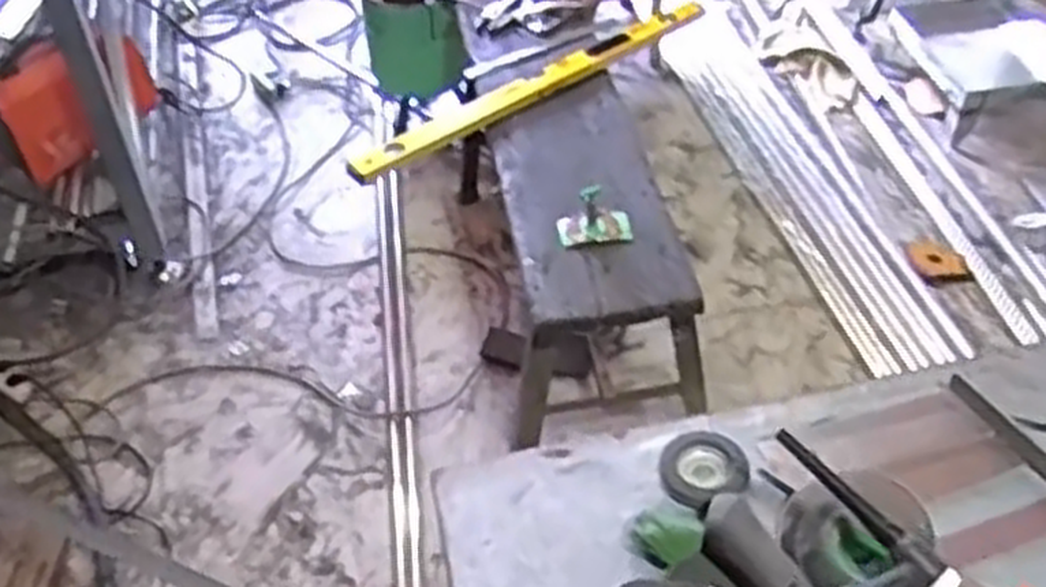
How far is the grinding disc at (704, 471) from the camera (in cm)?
74.6
